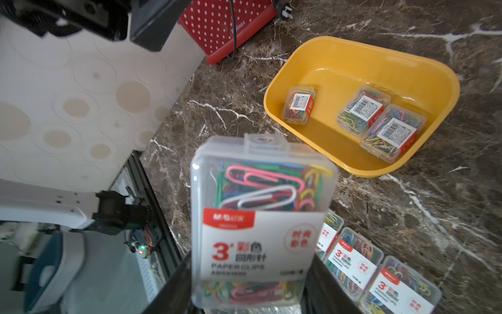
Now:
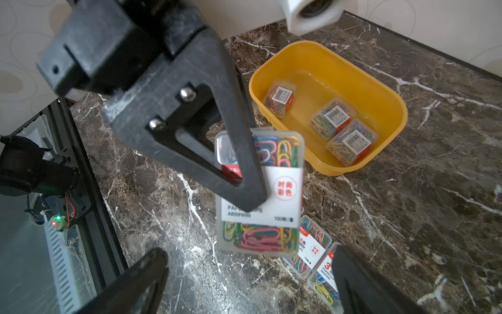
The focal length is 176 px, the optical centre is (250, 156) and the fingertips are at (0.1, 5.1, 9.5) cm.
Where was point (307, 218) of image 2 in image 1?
[349, 231]
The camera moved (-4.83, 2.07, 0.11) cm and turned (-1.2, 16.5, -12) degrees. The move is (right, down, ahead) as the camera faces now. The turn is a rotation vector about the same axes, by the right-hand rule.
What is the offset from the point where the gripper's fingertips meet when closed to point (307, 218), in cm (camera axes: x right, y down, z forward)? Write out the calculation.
In image 1: (349, 231)
Lens distortion: small
With the camera's turn undone = (349, 231) rotated by (1.2, -16.5, 12) degrees = (275, 232)
Parallax in x = 275 − 307 = -32 px
Pixels from centre = 275 − 250 = 25 px
Depth = (focal length × move right − pixels from centre × move ahead) ÷ parallax = (176 × (-4.83) − 25 × 0.11) ÷ (-32) = (-850.08 − 2.75) ÷ (-32) = -852.83 ÷ (-32) = 26.7 cm
Right of the camera ≈ 8.7 cm
Down from the camera ≈ 8.9 cm
From the fingertips = (right, down, depth) − fingertips = (8.7, 8.9, 26.7) − (0.1, 5.1, 9.5) = (8.6, 3.8, 17.2) cm
Would closing now pinch that exact spot? no
